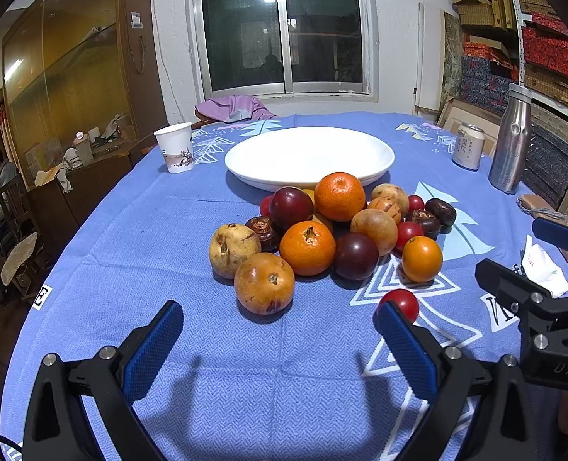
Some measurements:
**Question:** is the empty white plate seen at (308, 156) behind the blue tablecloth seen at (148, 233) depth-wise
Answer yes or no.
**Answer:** Yes.

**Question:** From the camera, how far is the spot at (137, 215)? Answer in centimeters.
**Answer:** 29.1 centimeters.

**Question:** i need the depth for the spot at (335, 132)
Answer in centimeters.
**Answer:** 42.7 centimeters.

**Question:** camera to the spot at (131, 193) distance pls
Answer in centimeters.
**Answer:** 34.7 centimeters.

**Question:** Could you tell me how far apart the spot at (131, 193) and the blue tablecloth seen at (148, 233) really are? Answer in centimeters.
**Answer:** 15.0 centimeters.

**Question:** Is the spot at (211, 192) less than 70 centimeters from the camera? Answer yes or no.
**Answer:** Yes.

